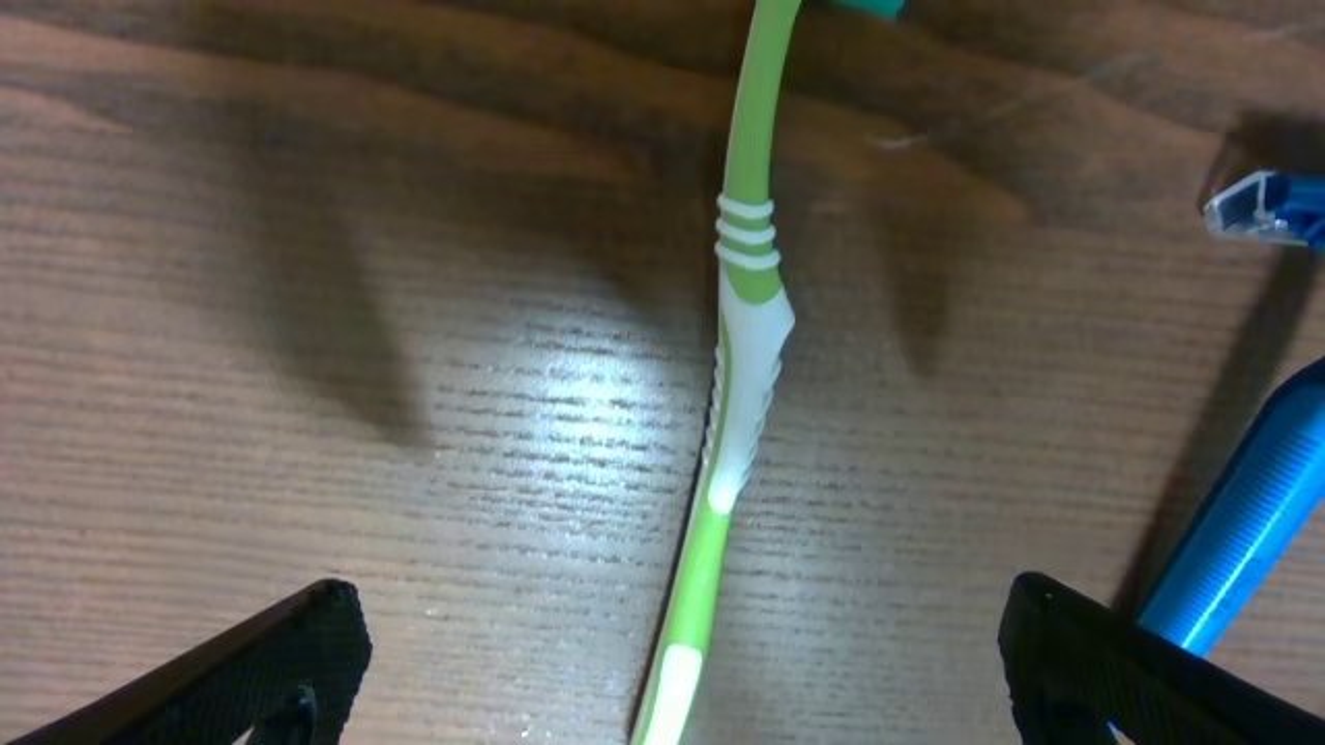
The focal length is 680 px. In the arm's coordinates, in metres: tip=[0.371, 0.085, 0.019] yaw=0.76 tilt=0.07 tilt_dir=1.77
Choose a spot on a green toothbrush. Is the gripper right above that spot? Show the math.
Green toothbrush: at (748, 311)
Where the gripper would land: (656, 490)
Gap right in the picture: about 0.013 m
Gap up in the picture: about 0.039 m
Picture right, in the arm's axes = (cos(yaw), sin(yaw)) = (cos(0.76), sin(0.76)) = (0.725, 0.689)
Picture up, in the arm's axes = (-sin(yaw), cos(yaw)) = (-0.689, 0.725)
Move = gap right * picture right + gap up * picture up = 0.013 * (0.725, 0.689) + 0.039 * (-0.689, 0.725) = (-0.017, 0.037) m
New position = tip + move = (0.371, 0.085) + (-0.017, 0.037) = (0.354, 0.122) m
Length of the move = sqrt((-0.017)^2 + 0.037^2) = 0.041 m
Lined up (within 0.02 m)? 0.041 >= 0.02, so no
